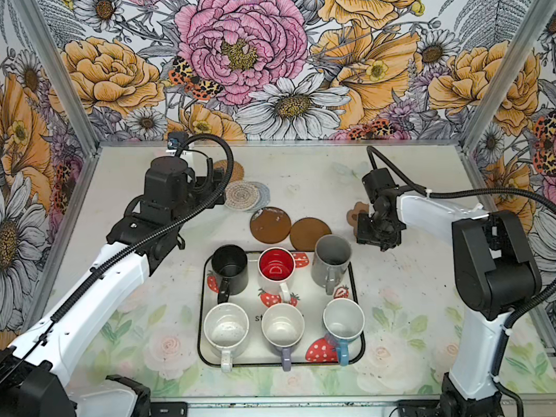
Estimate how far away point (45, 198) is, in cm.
103.6
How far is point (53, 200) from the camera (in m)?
1.069
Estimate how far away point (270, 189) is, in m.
1.130
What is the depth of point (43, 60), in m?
1.018
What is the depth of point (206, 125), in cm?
124.3
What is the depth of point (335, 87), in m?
1.132
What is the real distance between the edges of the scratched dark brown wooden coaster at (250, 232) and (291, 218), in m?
0.114
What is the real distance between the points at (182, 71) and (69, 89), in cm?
32.4
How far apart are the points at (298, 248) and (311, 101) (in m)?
0.443
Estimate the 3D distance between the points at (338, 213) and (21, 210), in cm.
78.6
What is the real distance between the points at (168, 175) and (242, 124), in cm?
67.8
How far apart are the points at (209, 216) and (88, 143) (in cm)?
50.0
